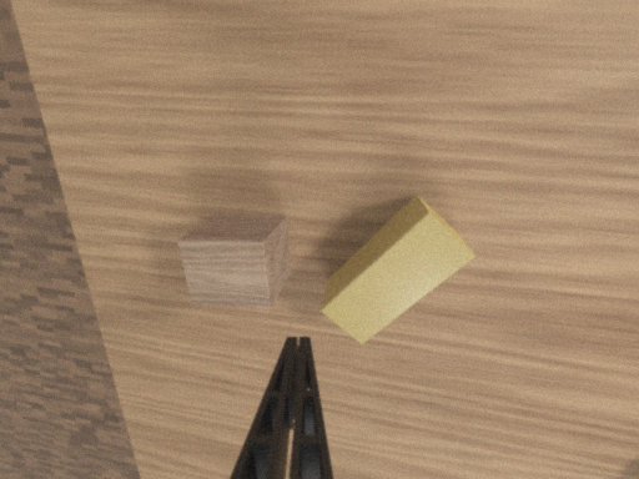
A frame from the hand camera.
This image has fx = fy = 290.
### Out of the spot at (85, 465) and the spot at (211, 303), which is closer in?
The spot at (211, 303).

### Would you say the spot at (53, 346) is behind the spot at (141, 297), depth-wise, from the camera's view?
Yes.

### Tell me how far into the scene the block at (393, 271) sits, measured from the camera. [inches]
Approximately 6 inches.

